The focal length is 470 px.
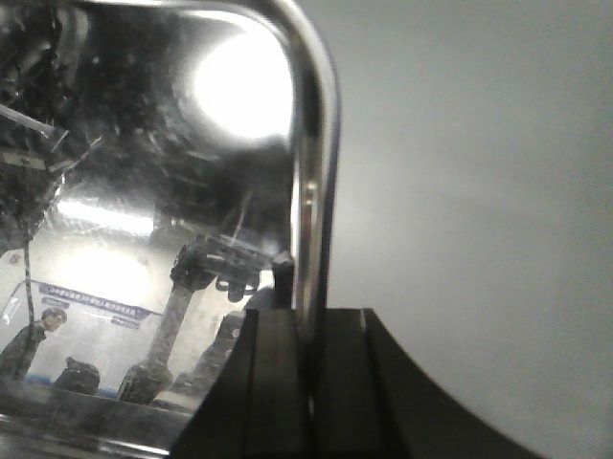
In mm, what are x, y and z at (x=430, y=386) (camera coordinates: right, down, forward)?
(21, 29, 80)

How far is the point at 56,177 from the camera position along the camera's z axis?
171mm

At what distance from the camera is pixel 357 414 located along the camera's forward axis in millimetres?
82

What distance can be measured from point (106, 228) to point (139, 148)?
32 millimetres

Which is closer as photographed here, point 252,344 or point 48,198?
point 252,344

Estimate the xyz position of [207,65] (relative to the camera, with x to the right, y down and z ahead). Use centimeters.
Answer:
(-3.4, -5.1, 16.4)

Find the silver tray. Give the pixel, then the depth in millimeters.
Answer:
(145, 191), 177 millimeters

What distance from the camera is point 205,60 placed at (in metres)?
0.165

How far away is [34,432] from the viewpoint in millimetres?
180

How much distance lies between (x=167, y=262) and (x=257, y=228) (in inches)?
1.44

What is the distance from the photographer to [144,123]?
17.3 cm

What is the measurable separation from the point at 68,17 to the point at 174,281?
3.89 inches

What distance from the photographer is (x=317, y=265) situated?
14.8 cm

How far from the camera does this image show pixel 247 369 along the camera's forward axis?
0.092 metres

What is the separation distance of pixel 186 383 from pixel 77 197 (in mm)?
79

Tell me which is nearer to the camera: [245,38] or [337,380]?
[337,380]

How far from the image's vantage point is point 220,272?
17.4 centimetres

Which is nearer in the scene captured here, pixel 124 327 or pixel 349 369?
pixel 349 369
